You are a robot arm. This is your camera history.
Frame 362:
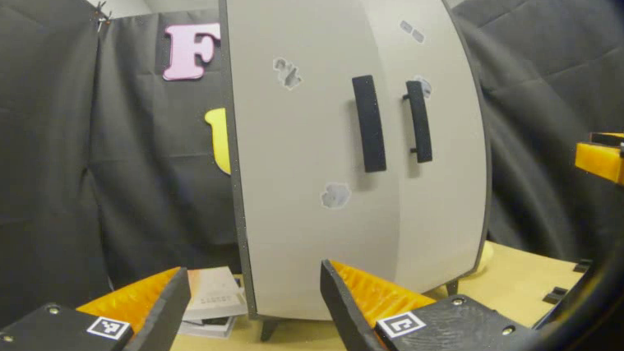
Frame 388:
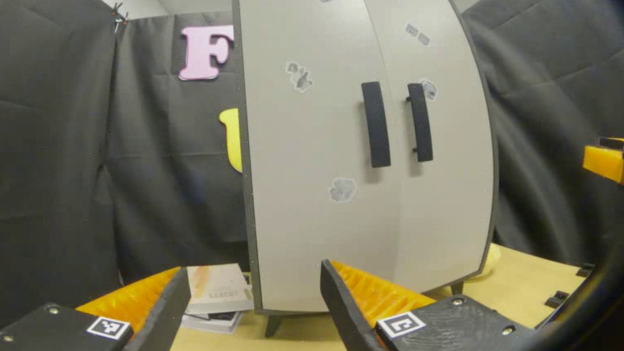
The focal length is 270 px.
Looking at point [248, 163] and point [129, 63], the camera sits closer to point [248, 163].
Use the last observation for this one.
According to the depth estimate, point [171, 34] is 98.3 centimetres from the camera.
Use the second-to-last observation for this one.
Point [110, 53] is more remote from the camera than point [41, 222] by 33.4 centimetres.
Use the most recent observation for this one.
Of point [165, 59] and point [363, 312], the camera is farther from point [165, 59].
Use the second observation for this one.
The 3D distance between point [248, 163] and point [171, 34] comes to 107.0 centimetres.
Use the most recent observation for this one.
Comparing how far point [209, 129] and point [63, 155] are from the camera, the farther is point [209, 129].
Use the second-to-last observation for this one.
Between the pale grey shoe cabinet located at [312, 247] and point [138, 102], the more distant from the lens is point [138, 102].
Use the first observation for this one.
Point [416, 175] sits 46.1 centimetres from the camera.
